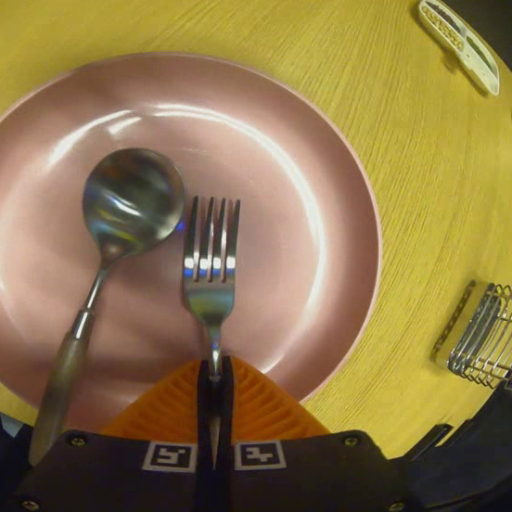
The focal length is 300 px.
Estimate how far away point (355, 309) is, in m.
0.135
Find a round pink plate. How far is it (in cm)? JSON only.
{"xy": [255, 147], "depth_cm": 13.4}
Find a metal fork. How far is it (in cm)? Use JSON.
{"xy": [210, 258], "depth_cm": 13.1}
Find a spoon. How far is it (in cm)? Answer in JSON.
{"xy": [132, 205], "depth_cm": 10.5}
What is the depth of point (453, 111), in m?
0.191
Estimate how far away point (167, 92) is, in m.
0.119
